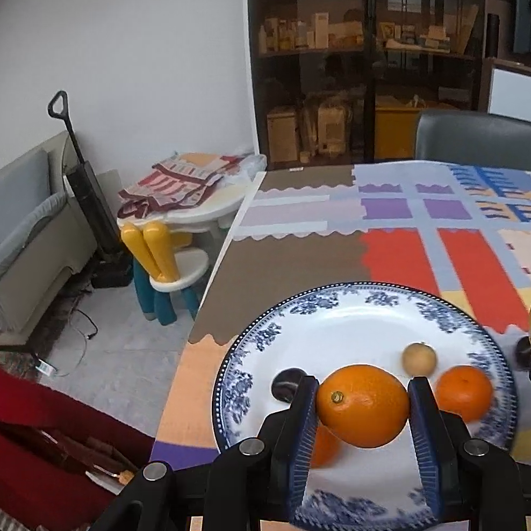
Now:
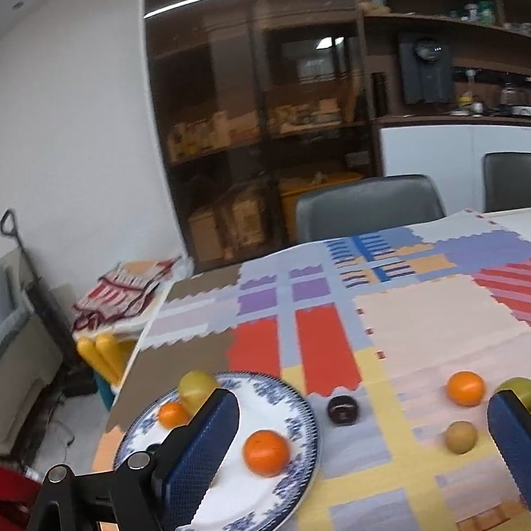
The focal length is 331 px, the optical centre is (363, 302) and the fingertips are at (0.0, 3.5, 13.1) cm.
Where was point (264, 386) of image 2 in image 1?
[430, 308]
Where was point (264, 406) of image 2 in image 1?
[437, 332]
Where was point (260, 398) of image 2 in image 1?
[429, 322]
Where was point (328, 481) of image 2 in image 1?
[524, 434]
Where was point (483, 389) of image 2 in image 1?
out of view
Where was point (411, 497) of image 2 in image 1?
out of view
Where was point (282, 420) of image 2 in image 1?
[464, 353]
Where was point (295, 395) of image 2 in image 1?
[475, 325]
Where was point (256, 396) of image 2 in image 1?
[422, 318]
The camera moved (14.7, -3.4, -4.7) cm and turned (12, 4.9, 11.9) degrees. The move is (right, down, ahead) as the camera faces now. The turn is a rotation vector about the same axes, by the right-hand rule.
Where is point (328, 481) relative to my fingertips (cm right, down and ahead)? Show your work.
Match in image 1: (524, 434)
Lens distortion: too large to triangulate
Depth by eye ≈ 24.2 cm
Right of the camera ≈ -2.9 cm
Down from the camera ≈ 14.7 cm
From the fingertips = (right, down, depth) - fingertips = (-2.9, 14.7, 24.2) - (0.0, 3.5, 13.1) = (-2.9, 11.2, 11.1) cm
Would closing now pinch that exact spot? no
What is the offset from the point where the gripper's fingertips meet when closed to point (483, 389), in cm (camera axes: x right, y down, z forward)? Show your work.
Match in image 1: out of view, so can't triangulate
Depth by eye ≈ 28.3 cm
Right of the camera ≈ 11.1 cm
Down from the camera ≈ 8.0 cm
From the fingertips = (right, down, depth) - fingertips = (11.1, 8.0, 28.3) - (0.0, 3.5, 13.1) = (11.1, 4.5, 15.2) cm
Would closing now pinch that exact spot? no
